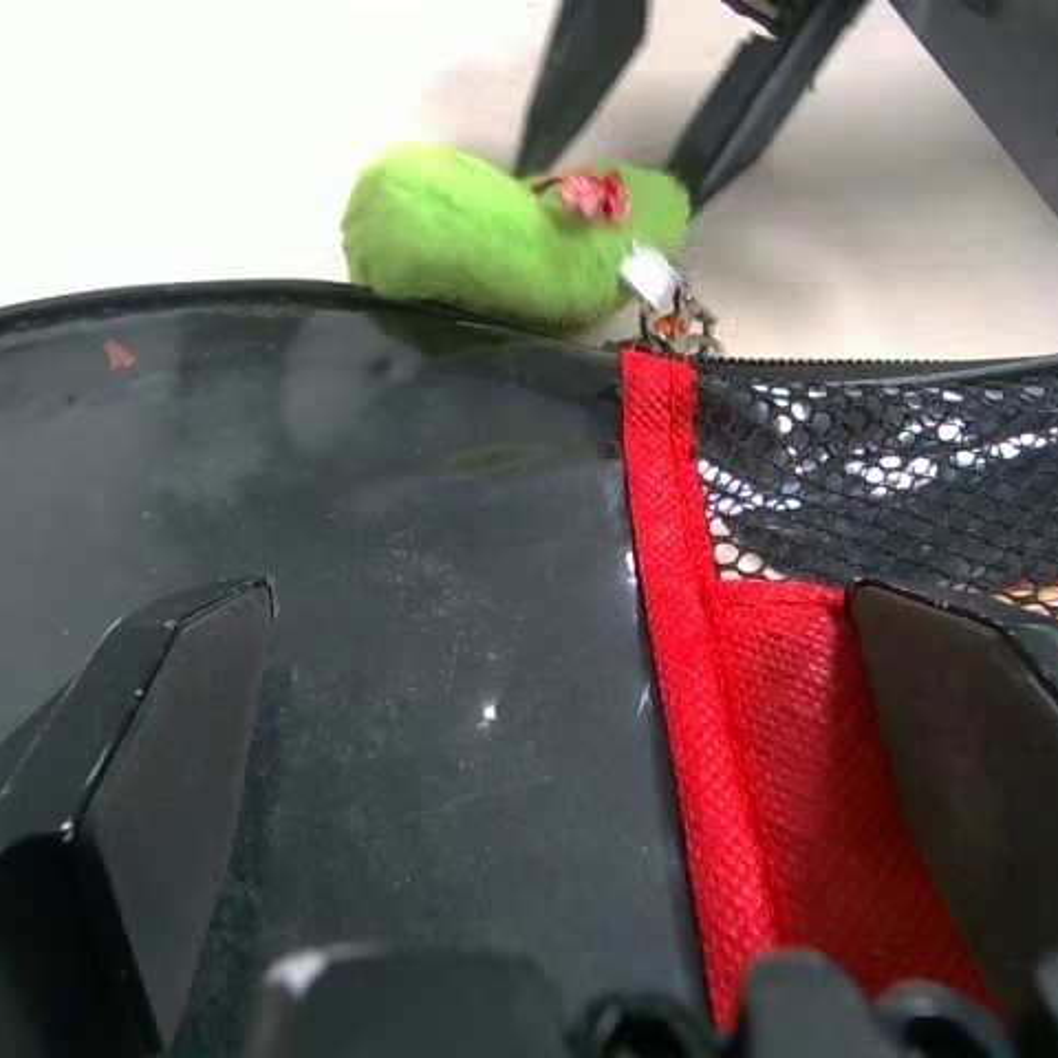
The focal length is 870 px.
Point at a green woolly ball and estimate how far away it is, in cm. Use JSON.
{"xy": [439, 225], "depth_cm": 14.4}
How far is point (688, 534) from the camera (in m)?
0.119
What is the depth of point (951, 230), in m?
0.199
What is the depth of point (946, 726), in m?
0.083
